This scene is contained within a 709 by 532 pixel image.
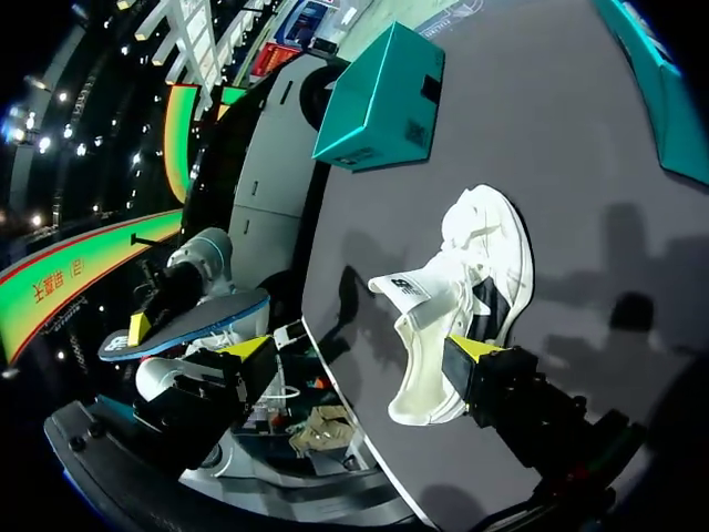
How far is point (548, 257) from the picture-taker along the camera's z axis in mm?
197

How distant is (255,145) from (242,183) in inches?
17.30

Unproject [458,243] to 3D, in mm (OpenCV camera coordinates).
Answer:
(101, -12, 227)

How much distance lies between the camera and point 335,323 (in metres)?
0.69

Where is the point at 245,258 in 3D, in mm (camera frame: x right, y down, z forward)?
(-1292, 42, 2440)

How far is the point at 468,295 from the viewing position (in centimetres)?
19.2

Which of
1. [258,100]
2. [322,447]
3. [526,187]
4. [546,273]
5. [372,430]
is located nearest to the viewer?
[546,273]

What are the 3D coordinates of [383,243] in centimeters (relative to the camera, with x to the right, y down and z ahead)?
(5.2, -2.5, 50.6)

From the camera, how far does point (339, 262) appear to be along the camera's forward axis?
71.6cm

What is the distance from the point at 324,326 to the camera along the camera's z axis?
77.1cm

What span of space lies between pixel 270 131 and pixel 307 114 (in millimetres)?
467

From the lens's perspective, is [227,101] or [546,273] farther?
[227,101]

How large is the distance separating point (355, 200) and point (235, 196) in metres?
2.11

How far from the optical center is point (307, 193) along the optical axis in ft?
8.39

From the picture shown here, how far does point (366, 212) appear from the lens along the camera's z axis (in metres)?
0.60

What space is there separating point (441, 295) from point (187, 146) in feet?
18.50

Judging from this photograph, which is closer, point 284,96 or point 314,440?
point 314,440

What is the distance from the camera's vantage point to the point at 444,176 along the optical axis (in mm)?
364

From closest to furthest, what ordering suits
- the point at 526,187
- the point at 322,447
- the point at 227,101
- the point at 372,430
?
the point at 526,187
the point at 372,430
the point at 322,447
the point at 227,101

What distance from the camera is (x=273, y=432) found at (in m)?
1.64

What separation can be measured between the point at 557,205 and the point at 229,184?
2703 mm

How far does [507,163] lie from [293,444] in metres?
2.13

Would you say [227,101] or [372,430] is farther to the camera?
[227,101]
